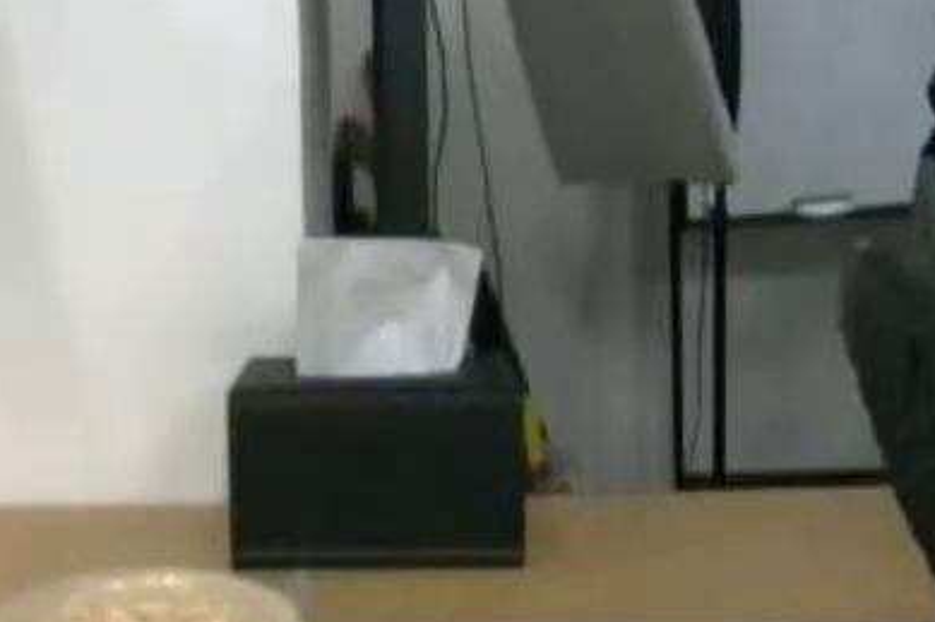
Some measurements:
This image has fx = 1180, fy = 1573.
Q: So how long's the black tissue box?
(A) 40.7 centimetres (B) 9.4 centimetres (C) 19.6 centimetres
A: (C)
